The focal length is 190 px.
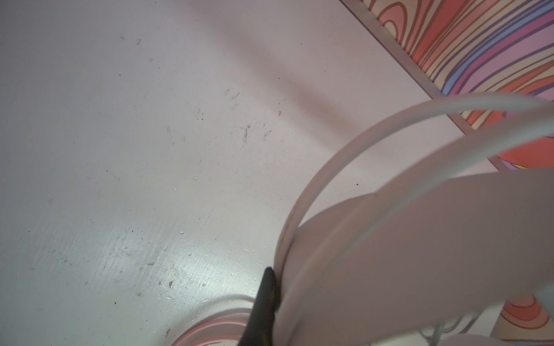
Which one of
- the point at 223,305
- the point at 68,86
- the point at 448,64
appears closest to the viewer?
the point at 68,86

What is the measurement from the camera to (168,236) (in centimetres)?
23.4

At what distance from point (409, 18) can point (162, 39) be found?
1.085 feet

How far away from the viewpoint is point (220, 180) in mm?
244

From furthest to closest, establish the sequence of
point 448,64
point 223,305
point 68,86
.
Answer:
1. point 448,64
2. point 223,305
3. point 68,86

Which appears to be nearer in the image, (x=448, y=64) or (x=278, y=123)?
(x=278, y=123)

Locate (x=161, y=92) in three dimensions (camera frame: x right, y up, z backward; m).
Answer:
(-0.128, 0.079, -0.211)

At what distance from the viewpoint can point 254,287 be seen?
0.280m

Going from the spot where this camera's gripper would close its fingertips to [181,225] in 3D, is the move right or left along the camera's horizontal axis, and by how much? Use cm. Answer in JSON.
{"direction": "left", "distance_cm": 11.8}

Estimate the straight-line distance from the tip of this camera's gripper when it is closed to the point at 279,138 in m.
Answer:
0.189

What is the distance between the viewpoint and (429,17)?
0.267 meters

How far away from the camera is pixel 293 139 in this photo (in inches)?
10.49

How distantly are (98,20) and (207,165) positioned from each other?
0.537 feet

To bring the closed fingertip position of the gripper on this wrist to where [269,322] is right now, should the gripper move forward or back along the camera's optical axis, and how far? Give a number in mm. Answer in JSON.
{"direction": "back", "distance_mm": 31}

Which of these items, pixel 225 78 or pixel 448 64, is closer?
pixel 225 78

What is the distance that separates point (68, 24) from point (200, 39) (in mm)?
116

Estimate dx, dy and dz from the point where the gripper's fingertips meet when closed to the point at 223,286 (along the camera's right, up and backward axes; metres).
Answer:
(-0.074, -0.098, -0.171)

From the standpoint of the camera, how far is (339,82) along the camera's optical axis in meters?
0.277

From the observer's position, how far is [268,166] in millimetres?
261

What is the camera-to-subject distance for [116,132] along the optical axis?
20.4 cm

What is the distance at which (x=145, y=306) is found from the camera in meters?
0.237

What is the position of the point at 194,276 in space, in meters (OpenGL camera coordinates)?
(-0.108, -0.129, -0.251)

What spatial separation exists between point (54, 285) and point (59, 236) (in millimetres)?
51

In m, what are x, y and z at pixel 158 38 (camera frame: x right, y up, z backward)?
(-0.126, 0.129, -0.204)

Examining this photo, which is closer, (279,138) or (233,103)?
(233,103)

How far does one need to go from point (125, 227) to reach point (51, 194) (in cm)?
7.1

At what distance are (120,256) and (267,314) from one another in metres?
0.239
